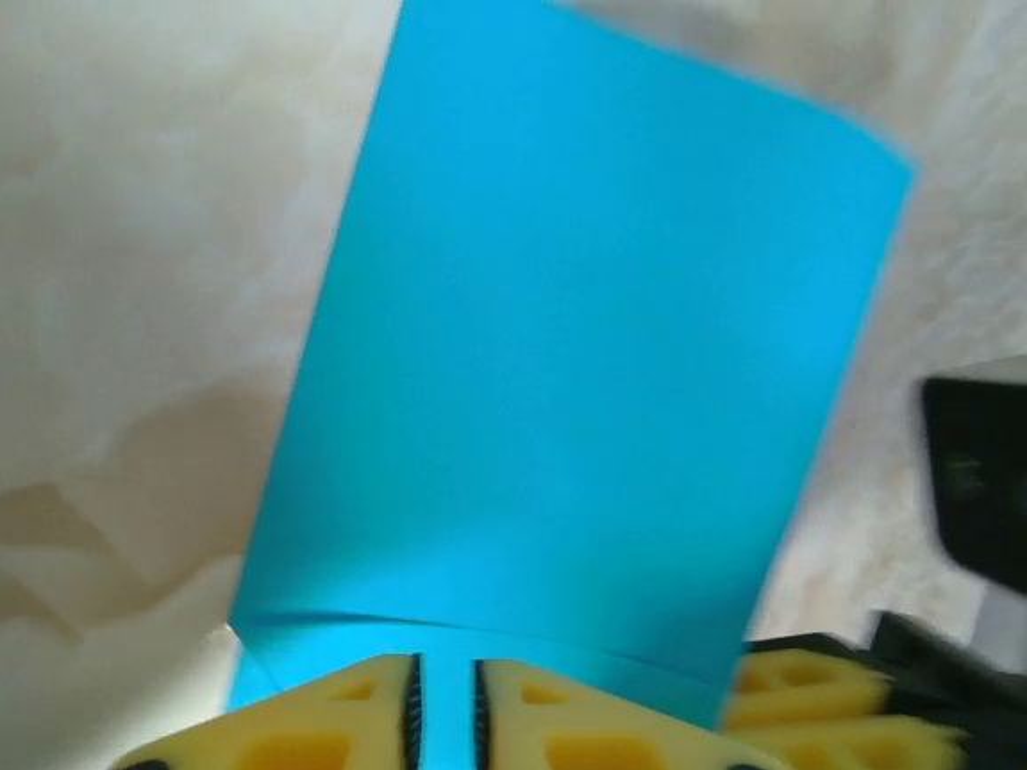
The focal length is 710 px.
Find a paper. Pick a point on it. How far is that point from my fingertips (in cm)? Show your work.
Where the fingertips would meet: at (449, 691), depth ≈ 9.4 cm
Paper: at (608, 254), depth ≈ 11.3 cm
Ahead = object depth - fingertip depth = 11.3 - 9.4 = 1.9 cm
Right of the fingertips ≈ 2.6 cm
Down from the fingertips ≈ -6.3 cm
Total distance = sqrt(ahead^2 + right^2 + down^2) = sqrt(1.9^2 + 2.6^2 + (-6.3)^2) = 7.1 cm
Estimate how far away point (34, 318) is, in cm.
7.3
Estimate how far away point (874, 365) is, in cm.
24.4
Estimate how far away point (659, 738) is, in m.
0.069
